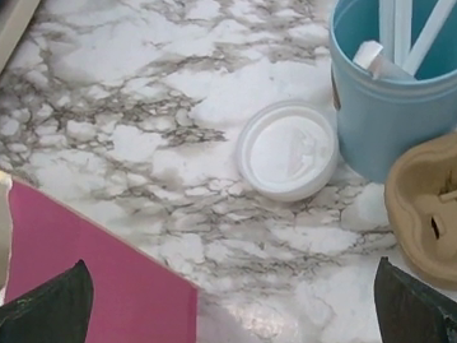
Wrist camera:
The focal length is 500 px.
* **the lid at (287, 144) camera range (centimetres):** 46
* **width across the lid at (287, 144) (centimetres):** 9
